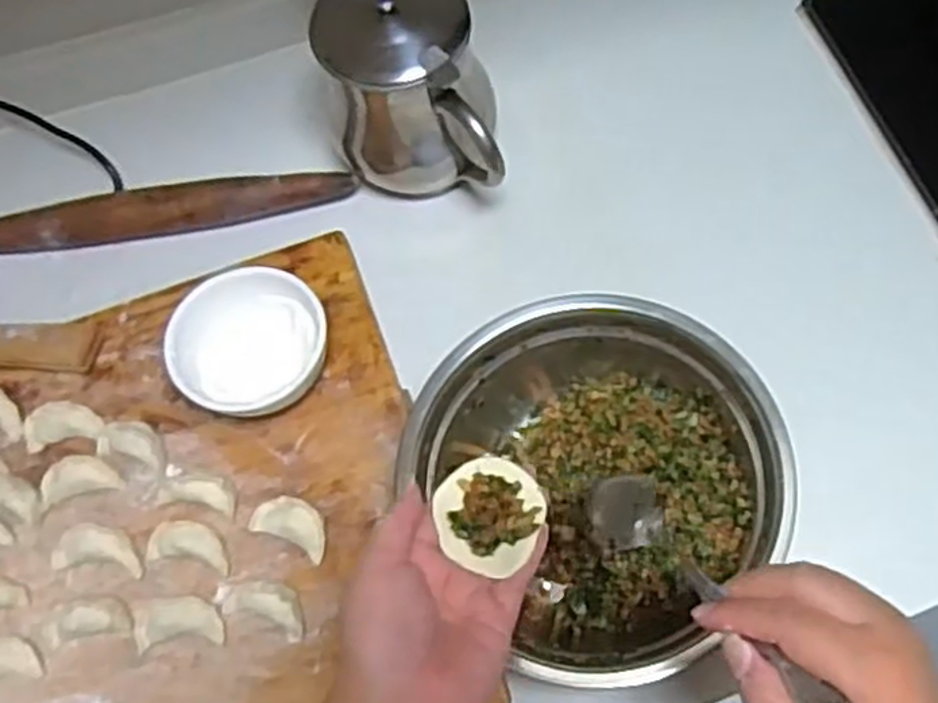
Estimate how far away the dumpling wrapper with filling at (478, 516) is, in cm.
45.9
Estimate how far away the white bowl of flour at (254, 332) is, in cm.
58.9
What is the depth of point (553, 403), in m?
0.534
